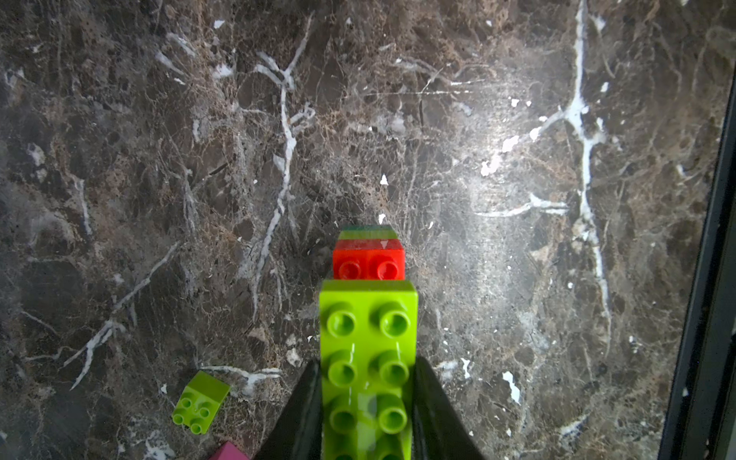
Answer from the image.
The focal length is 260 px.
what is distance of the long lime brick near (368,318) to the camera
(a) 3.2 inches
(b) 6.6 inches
a

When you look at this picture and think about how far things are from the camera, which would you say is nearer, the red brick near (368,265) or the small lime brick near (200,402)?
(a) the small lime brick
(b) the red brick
b

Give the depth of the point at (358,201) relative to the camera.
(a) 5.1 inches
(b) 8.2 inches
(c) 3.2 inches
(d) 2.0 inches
b

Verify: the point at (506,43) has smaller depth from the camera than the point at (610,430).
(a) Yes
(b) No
a

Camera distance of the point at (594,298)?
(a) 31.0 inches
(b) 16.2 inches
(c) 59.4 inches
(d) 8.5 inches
d

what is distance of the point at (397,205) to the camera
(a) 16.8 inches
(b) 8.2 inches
b

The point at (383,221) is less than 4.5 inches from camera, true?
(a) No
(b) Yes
a

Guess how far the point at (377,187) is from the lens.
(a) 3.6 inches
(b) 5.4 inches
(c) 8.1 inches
c

